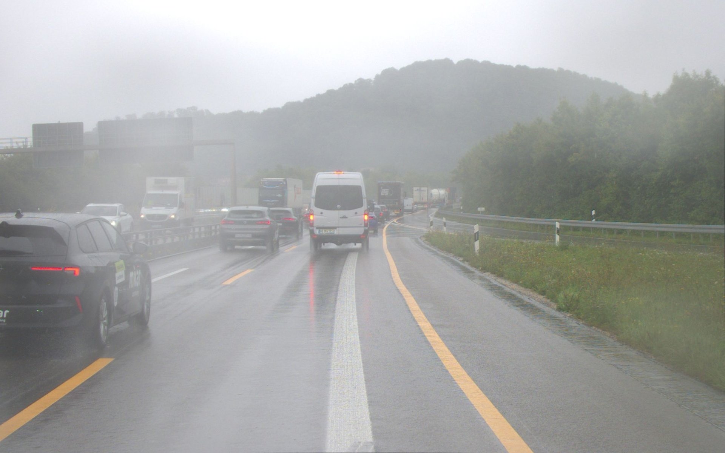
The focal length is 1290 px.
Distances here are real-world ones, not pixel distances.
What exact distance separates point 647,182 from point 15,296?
198 feet

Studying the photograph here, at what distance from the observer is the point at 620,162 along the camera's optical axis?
255ft

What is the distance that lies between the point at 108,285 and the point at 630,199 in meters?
63.7

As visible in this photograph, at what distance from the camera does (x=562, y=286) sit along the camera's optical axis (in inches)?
884

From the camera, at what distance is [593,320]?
18.0 meters

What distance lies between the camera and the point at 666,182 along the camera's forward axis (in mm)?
65834

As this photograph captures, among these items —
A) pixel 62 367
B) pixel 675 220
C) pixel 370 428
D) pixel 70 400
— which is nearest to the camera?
pixel 370 428

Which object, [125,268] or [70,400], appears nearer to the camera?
[70,400]

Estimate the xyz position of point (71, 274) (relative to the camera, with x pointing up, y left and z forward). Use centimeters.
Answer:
(-50, 276, 1238)

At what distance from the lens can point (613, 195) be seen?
248ft

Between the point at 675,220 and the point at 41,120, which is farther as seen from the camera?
the point at 675,220

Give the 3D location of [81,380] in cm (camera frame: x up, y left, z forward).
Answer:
(-143, 252, 1169)

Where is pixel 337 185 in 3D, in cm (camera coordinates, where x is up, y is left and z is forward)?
(118, 75, 4183)

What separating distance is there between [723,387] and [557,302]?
31.4 feet

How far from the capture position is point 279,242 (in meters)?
42.3

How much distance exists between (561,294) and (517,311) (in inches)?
130

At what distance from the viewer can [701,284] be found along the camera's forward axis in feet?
78.9

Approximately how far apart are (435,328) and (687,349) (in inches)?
147

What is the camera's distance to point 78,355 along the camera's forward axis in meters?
12.3

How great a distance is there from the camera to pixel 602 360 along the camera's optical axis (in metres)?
12.8

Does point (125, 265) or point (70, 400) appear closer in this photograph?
point (70, 400)

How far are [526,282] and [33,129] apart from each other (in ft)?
50.1

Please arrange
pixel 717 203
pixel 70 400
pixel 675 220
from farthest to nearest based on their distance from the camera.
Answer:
pixel 675 220, pixel 717 203, pixel 70 400
